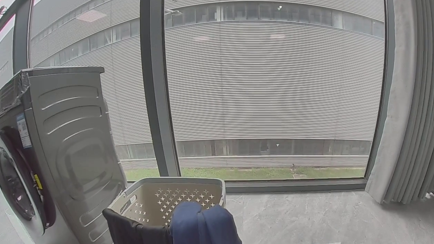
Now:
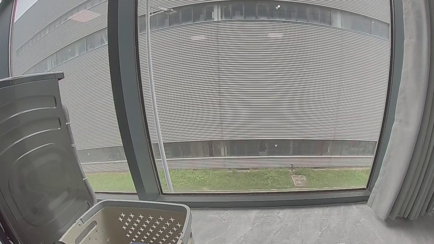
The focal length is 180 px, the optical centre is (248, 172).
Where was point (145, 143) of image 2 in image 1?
[169, 134]
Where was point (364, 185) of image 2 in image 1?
[362, 175]
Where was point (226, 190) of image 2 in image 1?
[240, 177]
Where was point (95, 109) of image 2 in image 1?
[122, 103]
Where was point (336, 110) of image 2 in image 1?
[336, 108]
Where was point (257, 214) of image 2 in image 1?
[268, 197]
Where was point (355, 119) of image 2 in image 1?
[353, 115]
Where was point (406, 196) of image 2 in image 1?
[399, 182]
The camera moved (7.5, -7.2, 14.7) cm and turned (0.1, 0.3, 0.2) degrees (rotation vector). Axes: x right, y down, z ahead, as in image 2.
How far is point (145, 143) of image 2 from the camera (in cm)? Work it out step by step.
In image 1: (169, 134)
Lens distortion: too large to triangulate
Depth ≈ 93.1 cm
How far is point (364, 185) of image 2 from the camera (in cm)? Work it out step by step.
In image 1: (362, 175)
Lens distortion: too large to triangulate
Depth ≈ 113.9 cm
